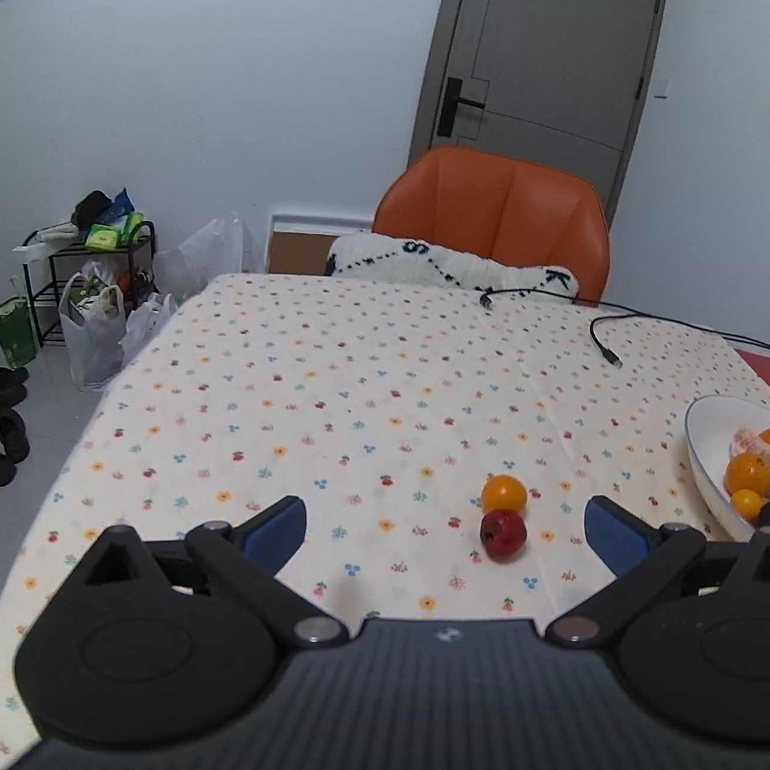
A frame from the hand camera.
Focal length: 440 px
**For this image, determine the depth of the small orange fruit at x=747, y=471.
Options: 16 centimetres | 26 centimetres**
26 centimetres

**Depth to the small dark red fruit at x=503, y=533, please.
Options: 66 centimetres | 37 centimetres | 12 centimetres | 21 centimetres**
21 centimetres

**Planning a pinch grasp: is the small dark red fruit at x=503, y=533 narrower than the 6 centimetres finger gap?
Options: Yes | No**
Yes

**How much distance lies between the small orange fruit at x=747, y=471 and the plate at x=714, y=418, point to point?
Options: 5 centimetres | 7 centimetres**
7 centimetres

